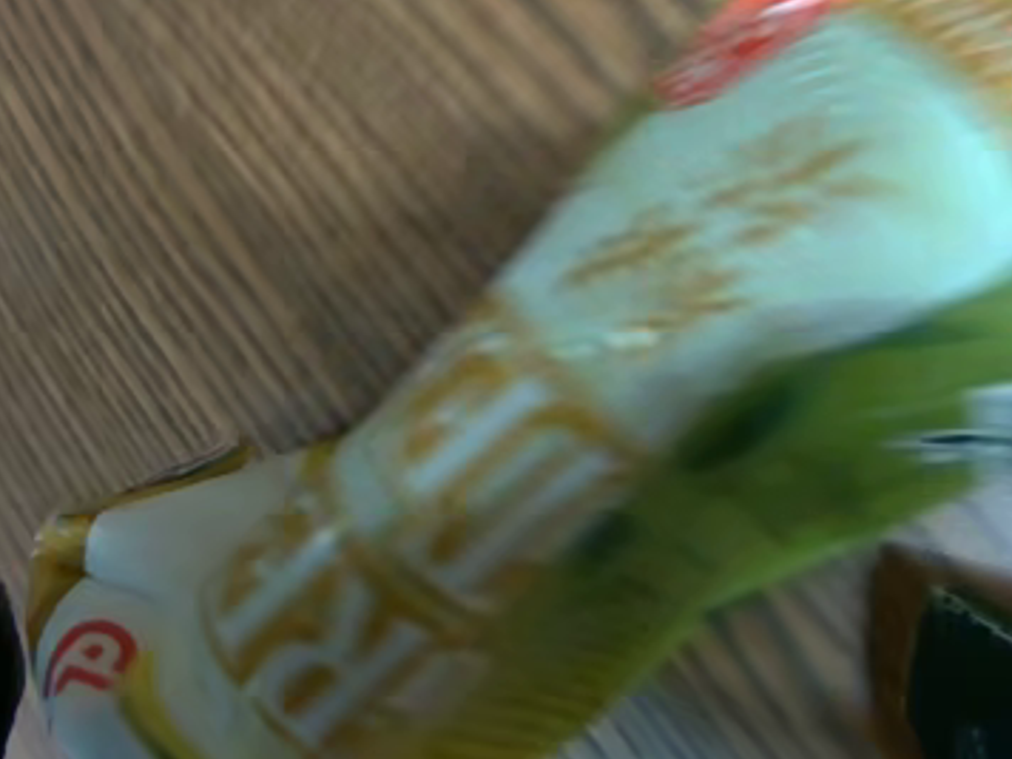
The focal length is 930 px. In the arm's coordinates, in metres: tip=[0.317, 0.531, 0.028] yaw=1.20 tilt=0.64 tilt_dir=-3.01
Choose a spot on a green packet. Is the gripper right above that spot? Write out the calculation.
Green packet: pixel (973, 194)
Where the gripper would land: (456, 633)
Offset right in the picture ~ 0.045 m
Offset up in the picture ~ 0.038 m
Picture right, in the arm's axes = (cos(yaw), sin(yaw)) = (cos(1.20), sin(1.20)) = (0.362, 0.932)
Picture up, in the arm's axes = (-sin(yaw), cos(yaw)) = (-0.932, 0.362)
Move = offset right * picture right + offset up * picture up = 0.045 * (0.362, 0.932) + 0.038 * (-0.932, 0.362) = (-0.019, 0.056) m
Target = tip + move = (0.317, 0.531) + (-0.019, 0.056) = (0.298, 0.587) m
Length of the move = sqrt((-0.019)**2 + 0.056**2) = 0.059 m
Lined up (within 0.02 m)? 0.059 >= 0.02, so no
